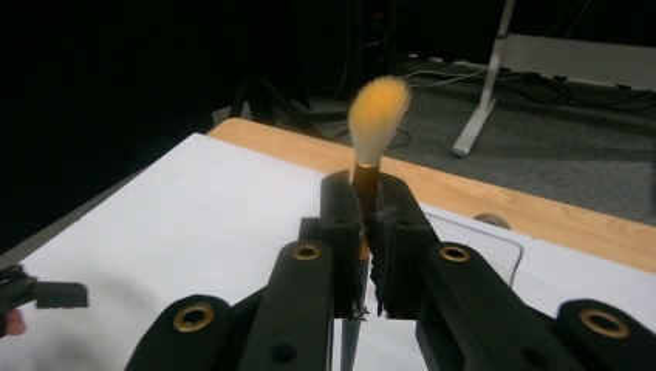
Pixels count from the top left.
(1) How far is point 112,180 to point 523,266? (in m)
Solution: 1.33m.
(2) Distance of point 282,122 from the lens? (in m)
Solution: 1.76m.
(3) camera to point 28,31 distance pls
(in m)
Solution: 0.90m.
